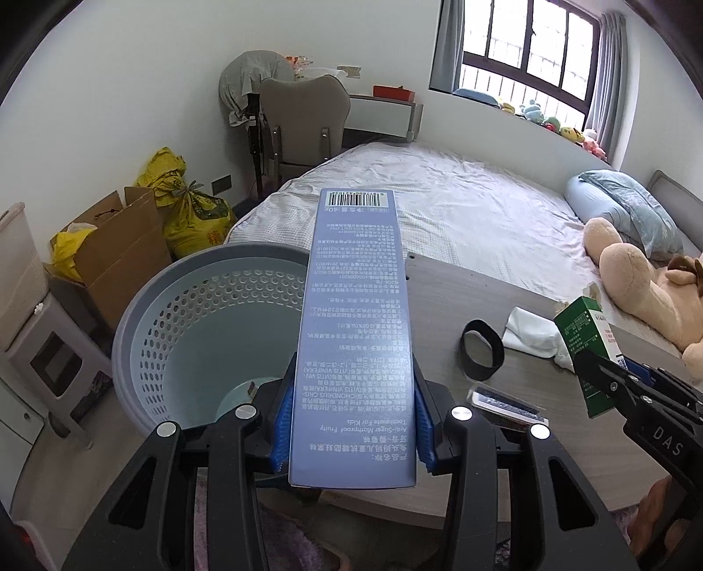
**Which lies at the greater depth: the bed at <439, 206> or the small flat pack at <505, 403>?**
bed

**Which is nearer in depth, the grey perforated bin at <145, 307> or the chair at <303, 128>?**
grey perforated bin

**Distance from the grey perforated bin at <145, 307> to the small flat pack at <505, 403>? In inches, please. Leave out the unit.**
14.3

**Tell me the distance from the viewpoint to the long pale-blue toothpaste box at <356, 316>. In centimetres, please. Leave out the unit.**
10.6

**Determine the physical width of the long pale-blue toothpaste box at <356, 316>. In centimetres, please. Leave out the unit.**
4.3

